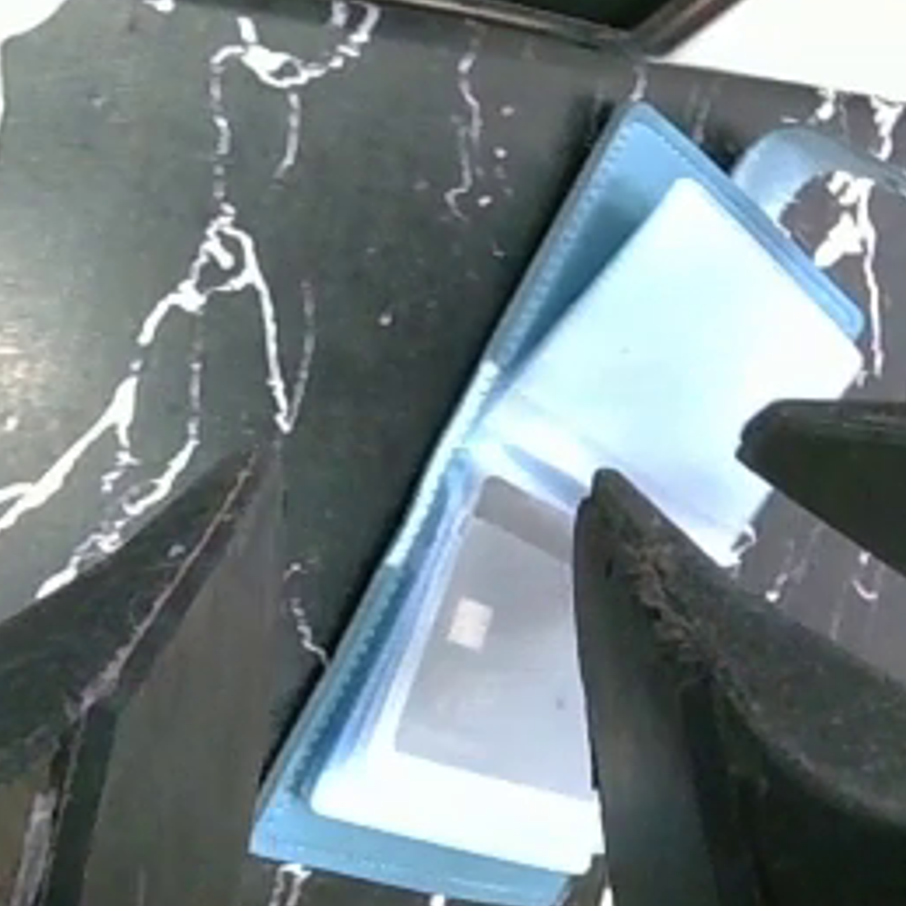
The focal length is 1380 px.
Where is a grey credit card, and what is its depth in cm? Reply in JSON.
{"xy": [491, 708], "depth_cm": 27.0}
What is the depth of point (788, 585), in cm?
36.1
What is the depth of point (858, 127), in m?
0.33
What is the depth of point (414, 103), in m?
0.23
